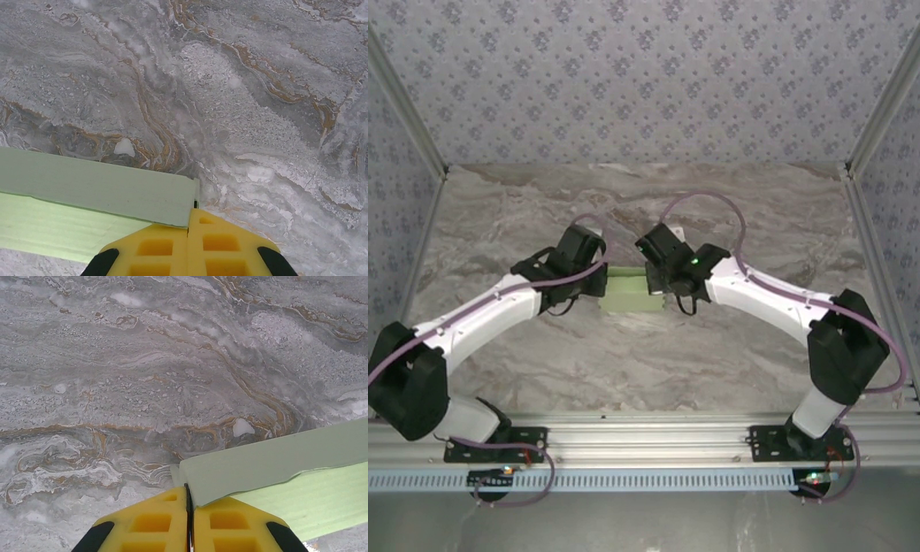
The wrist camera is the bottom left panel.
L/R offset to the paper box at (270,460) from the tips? Approximately 1.3 inches to the right.
